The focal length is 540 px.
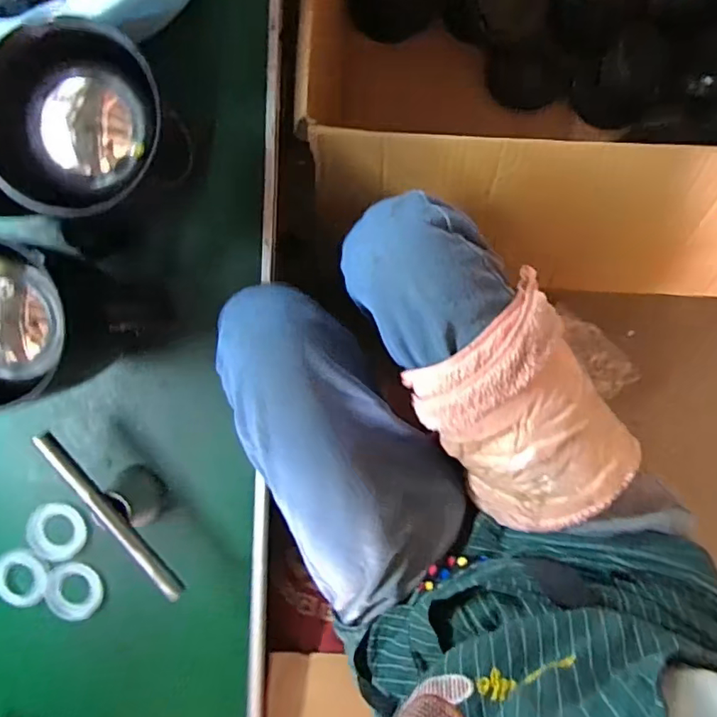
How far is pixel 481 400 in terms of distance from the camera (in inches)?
15.91

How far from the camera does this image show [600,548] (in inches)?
17.69

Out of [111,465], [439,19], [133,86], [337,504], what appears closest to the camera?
[133,86]

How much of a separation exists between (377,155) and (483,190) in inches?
4.47

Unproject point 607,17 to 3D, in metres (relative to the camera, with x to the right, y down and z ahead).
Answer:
(0.352, -0.483, 0.761)

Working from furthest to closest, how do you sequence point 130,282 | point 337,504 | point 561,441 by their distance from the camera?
point 130,282 → point 337,504 → point 561,441

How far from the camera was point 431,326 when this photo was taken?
0.410 metres

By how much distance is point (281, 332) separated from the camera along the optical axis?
1.410 ft

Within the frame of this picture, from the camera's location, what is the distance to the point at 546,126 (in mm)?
849

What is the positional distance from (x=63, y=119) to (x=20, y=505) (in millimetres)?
428

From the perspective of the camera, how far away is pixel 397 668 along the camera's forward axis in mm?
469

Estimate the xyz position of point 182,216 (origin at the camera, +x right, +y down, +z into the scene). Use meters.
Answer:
(-0.176, -0.143, 0.539)

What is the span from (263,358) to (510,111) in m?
0.657

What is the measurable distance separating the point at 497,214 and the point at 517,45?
40.9 centimetres

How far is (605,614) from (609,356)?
972 millimetres

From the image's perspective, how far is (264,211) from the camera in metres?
0.543

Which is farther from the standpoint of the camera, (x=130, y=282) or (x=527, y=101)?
(x=527, y=101)

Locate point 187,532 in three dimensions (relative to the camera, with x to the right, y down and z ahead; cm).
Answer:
(-18.9, 19.2, 59.3)

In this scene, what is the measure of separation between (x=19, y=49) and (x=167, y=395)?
31.9 centimetres

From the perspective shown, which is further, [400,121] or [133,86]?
[400,121]

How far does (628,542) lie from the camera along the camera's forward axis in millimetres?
451

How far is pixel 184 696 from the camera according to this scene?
0.644m

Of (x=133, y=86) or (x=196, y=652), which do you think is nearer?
(x=133, y=86)
